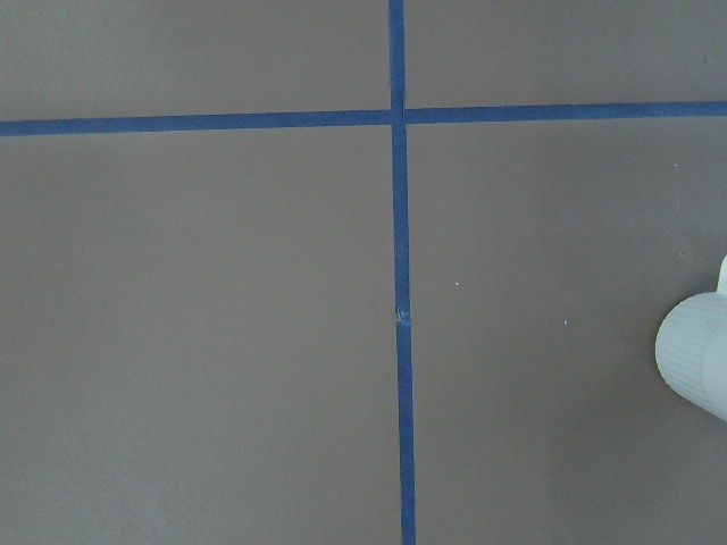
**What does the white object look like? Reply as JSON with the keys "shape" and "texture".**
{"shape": "rounded, cylinder-like", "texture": "fine ridges"}

**Based on this photo, what's the distance between the spot at column 695, row 359 and the spot at pixel column 342, row 352? I need it in cm. Number only.**
21.8

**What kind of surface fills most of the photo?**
Flat grey-brown surface with blue lines

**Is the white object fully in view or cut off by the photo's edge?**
Cut off by the edge

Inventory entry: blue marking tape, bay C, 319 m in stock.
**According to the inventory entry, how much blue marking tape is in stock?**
319 m

**How far is the spot at pixel column 533, row 244 from me, looking through this camera? I need it in cm. Number only.**
35.3

